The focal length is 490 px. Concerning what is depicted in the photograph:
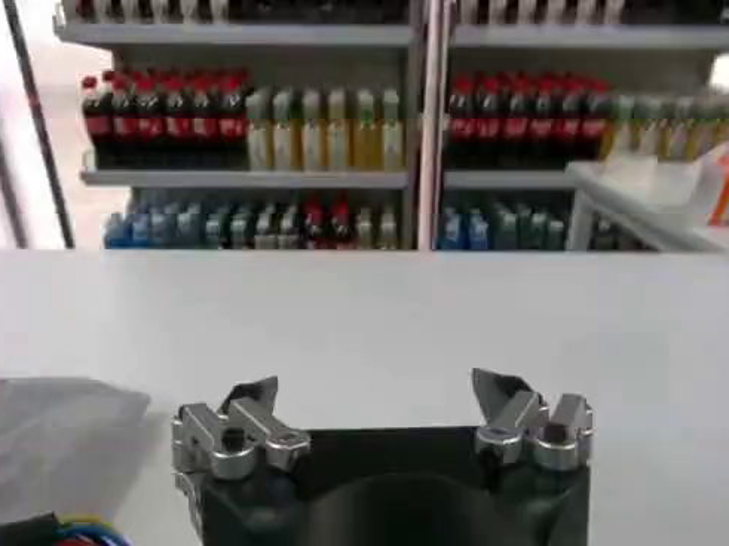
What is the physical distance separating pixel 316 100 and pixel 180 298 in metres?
0.92

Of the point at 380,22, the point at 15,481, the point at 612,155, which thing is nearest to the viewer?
the point at 15,481

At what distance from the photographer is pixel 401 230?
1434mm

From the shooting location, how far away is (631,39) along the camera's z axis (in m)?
1.22

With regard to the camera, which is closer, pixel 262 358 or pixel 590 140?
pixel 262 358

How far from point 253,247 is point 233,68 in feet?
1.78

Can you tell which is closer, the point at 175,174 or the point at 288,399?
the point at 288,399

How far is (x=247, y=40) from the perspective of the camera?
1226 millimetres

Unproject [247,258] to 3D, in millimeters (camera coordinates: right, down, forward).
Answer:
(-145, -17, 610)

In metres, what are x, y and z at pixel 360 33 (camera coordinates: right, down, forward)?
(-0.011, -0.587, 1.210)

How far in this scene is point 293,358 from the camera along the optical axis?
1.355 feet

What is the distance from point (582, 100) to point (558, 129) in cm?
9.7

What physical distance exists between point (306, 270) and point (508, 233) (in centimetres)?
94.6

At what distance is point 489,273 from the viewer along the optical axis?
22.62 inches

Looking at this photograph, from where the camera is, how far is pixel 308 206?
1447mm

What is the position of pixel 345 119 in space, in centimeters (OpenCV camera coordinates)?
(-5.1, -40.5, 130.5)

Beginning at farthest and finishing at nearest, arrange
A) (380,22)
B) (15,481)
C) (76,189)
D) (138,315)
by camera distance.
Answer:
(76,189), (380,22), (138,315), (15,481)

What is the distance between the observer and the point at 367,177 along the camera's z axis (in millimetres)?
1328

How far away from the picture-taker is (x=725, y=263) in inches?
24.27

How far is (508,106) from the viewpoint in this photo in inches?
51.15

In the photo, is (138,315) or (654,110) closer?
(138,315)

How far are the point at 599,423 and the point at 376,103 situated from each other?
111.6 cm

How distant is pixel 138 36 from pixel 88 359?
1093mm
